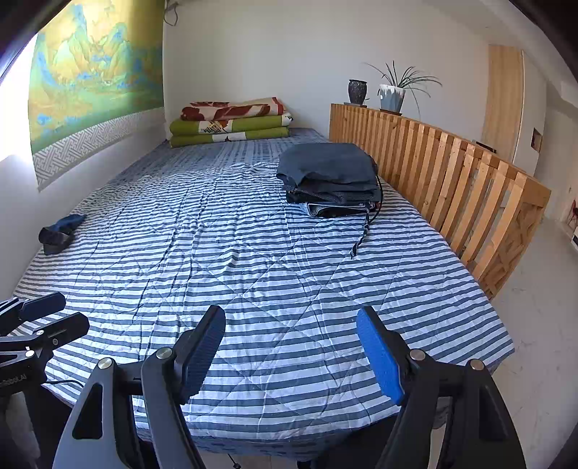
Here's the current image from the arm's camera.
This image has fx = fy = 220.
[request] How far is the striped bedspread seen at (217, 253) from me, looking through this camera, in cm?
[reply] 43.8 centimetres
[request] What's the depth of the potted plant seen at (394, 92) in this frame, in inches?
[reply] 29.4 inches
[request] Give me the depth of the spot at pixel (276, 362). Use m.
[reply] 0.269 metres
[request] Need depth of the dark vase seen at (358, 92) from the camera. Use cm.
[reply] 104.8 centimetres
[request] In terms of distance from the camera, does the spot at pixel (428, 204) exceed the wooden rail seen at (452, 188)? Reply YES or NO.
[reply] YES
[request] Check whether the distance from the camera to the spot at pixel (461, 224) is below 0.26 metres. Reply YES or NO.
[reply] NO
